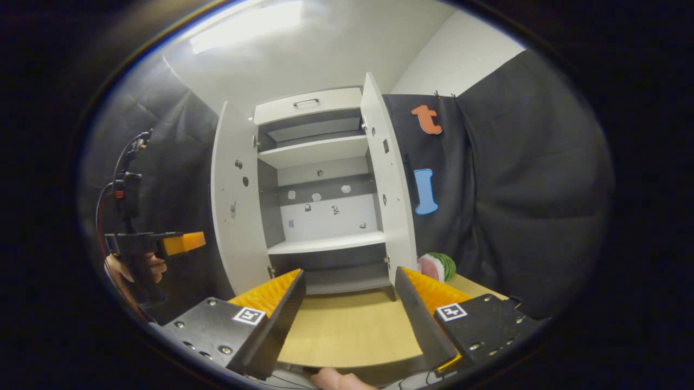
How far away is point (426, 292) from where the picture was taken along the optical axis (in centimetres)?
10.1

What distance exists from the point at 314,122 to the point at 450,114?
39.85 inches

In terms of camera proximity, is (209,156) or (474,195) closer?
(209,156)

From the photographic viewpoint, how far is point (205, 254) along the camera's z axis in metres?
0.647

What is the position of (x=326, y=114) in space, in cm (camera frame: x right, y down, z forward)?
(-9.2, -41.6, 66.9)

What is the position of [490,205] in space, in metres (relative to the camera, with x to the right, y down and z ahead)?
(0.929, 0.043, 0.852)

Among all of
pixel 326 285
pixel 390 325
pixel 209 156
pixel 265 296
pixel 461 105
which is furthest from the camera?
pixel 461 105

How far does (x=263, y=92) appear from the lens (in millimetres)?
1724

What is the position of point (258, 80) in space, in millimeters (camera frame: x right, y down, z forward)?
(-1110, -1673, 1466)

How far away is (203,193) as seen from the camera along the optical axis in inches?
28.40

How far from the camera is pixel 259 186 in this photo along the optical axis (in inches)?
25.94

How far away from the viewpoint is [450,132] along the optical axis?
3.246ft

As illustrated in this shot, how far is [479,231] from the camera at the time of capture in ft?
3.145

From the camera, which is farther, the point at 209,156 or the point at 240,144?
the point at 209,156

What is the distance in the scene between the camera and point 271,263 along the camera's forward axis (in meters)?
0.599

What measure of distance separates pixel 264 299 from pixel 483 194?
1269mm

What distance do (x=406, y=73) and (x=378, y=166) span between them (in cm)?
225.6

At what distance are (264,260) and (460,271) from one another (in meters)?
1.306

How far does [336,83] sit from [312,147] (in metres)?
2.037

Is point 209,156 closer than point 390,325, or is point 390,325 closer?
point 390,325

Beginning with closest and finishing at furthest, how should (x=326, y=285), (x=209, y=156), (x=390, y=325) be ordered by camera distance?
(x=390, y=325) < (x=326, y=285) < (x=209, y=156)

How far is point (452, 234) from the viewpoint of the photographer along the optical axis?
995 mm

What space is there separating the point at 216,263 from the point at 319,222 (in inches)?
26.84
